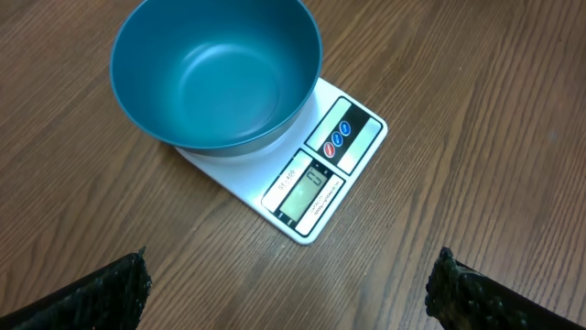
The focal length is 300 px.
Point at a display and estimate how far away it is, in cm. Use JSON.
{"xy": [304, 192], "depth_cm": 28.3}
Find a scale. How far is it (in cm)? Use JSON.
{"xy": [294, 178], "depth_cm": 28.6}
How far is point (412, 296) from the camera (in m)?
0.269
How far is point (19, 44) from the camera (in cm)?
36.9
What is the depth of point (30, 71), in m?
0.354
